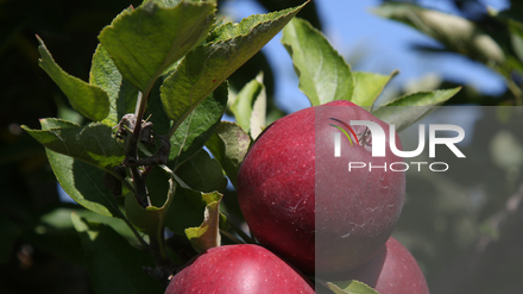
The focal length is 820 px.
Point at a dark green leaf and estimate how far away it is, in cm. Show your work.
Position in the image: (218, 61)
Endpoints: (164, 106), (300, 7)
Apparent size = √((300 - 164)² + (106 - 7)²) = 168 px
Actual size ≈ 7.3 cm
Distance = focal length × actual size / apparent size = 820 × 7.3 / 168 = 35.6 cm
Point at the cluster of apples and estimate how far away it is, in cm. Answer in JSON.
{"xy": [269, 289], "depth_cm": 36.5}
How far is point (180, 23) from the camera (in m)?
0.320
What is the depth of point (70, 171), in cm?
41.6
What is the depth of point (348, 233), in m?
0.381
